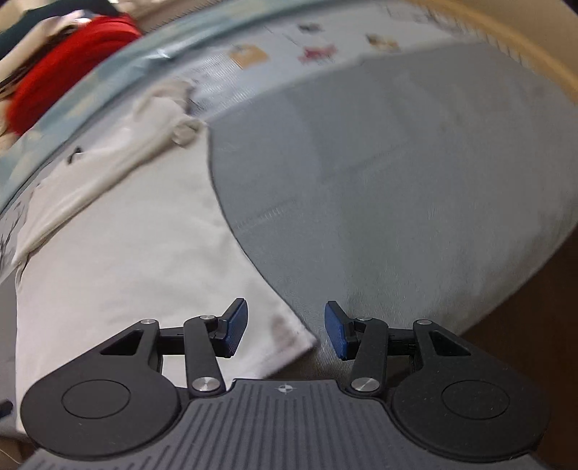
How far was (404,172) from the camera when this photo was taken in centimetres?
24.5

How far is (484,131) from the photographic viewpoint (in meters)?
0.248

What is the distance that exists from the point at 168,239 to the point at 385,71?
38.2 cm

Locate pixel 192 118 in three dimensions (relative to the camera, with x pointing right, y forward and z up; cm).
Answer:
(-13.2, 33.9, 17.6)

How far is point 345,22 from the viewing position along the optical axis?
17.69 inches

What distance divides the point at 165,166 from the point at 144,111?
13.2cm

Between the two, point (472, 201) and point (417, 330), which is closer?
point (417, 330)

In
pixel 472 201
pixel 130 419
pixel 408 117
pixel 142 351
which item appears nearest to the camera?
pixel 130 419

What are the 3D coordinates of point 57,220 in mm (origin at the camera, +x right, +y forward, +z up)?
(-391, 340, 39)

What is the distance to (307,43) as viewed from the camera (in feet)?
1.377

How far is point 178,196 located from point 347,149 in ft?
0.646

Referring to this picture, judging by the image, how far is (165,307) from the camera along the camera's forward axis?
0.233 meters

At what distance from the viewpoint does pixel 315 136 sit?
293 mm

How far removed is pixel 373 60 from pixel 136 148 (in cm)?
40.5

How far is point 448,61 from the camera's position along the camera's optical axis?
1.068 ft

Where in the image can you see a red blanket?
(69, 62)

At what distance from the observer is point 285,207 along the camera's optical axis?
256 mm

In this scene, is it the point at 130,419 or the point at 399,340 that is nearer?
the point at 130,419
